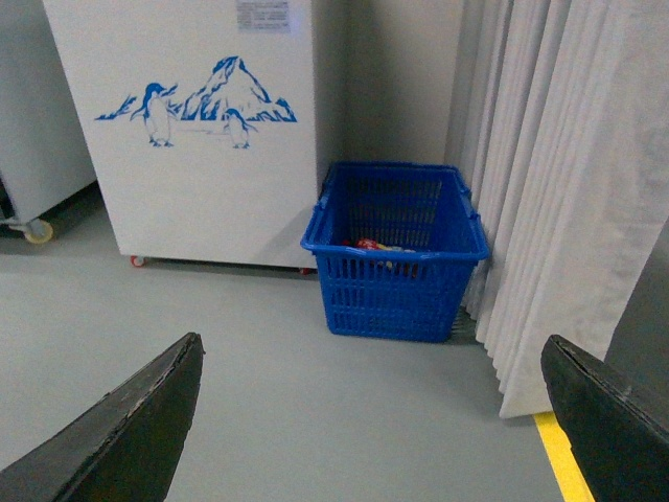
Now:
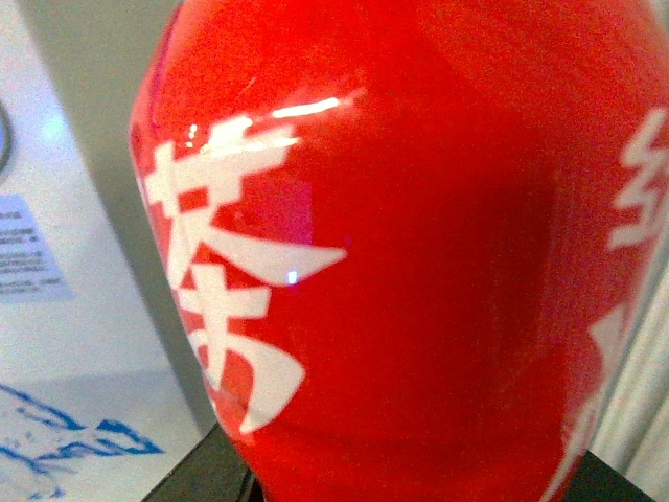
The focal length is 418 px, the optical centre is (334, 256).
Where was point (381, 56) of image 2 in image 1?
out of view
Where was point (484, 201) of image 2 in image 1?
out of view
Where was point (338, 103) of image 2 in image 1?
out of view
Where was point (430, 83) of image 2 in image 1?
out of view
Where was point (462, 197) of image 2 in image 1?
out of view
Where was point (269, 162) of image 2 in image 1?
out of view
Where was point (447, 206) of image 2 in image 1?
out of view
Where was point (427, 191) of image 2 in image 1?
out of view
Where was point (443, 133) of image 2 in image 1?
out of view
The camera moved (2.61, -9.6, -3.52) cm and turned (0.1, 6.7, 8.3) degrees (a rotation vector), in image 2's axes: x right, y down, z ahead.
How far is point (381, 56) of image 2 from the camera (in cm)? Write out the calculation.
Same point in image 1: out of view, so can't triangulate
Estimated depth ≈ 8.7 cm
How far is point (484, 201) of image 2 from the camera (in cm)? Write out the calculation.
Same point in image 1: out of view, so can't triangulate
Estimated depth ≈ 8.4 cm
